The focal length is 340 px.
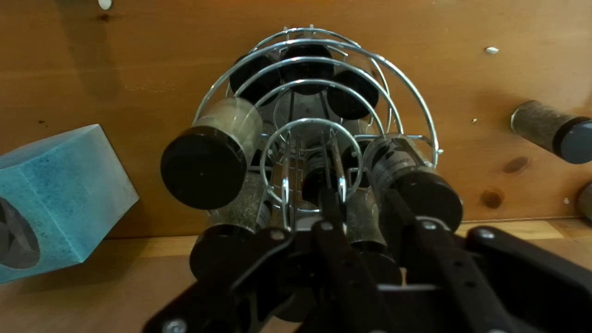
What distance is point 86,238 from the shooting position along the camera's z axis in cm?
33.1

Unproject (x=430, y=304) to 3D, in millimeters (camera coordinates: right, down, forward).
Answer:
(35, 36, 90)

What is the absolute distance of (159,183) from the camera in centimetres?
42.2

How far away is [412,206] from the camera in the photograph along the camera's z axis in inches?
7.12

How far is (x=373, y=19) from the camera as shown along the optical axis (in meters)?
0.347

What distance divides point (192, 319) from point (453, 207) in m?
0.148

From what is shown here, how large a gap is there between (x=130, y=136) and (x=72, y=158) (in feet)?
0.231

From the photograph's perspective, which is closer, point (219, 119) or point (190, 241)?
point (219, 119)

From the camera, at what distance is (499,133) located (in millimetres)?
397

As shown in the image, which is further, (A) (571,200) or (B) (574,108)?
(A) (571,200)

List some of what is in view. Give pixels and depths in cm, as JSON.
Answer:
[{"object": "upper-tier jar", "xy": [427, 194], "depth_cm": 17.8}]

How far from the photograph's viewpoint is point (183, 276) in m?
0.383

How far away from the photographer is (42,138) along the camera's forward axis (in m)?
0.399

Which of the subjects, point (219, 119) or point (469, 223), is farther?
point (469, 223)

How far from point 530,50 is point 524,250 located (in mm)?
337

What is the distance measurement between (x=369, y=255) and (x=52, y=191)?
0.953ft

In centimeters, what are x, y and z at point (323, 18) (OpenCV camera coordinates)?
(2.6, -15.4, 34.8)

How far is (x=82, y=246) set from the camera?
324 millimetres
